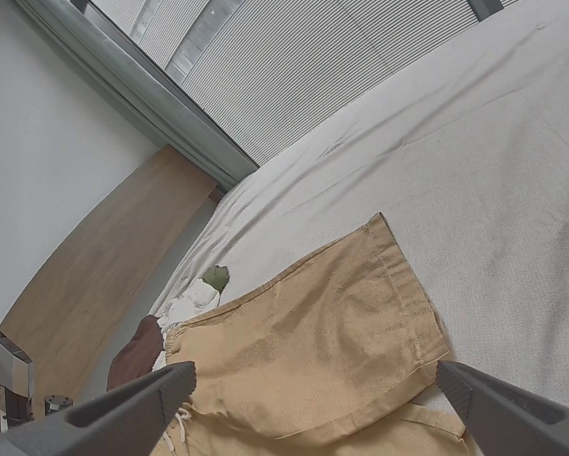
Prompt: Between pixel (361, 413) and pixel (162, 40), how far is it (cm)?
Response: around 172.0 centimetres

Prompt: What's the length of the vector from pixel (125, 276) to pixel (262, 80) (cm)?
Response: around 111.2 centimetres

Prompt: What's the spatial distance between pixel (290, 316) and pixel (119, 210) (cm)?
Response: around 115.1 centimetres

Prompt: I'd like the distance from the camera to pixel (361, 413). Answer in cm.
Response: around 15.9 centimetres

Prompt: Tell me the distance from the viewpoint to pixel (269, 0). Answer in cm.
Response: around 93.5 centimetres

